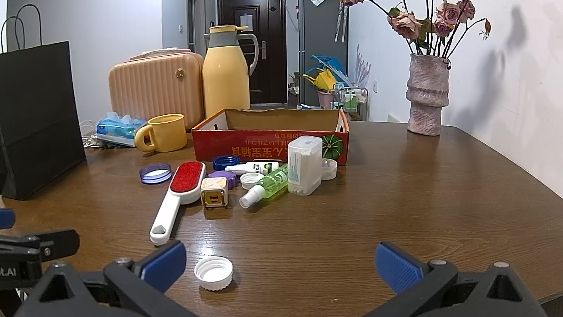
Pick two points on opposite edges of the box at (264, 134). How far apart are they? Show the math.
Physical size ≈ 32.5 cm
Endpoints: (192, 133), (348, 137)
Size in the image = sqrt((348 - 192)^2 + (137 - 133)^2) = 156 px
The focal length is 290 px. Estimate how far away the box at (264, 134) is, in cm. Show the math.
Depth = focal length * physical size / size in the image = 290 * 32.5 / 156 = 60.4 cm
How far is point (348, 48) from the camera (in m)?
3.07
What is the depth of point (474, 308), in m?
0.06
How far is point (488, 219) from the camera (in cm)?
38.2
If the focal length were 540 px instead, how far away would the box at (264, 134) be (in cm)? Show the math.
Depth = focal length * physical size / size in the image = 540 * 32.5 / 156 = 112.5 cm
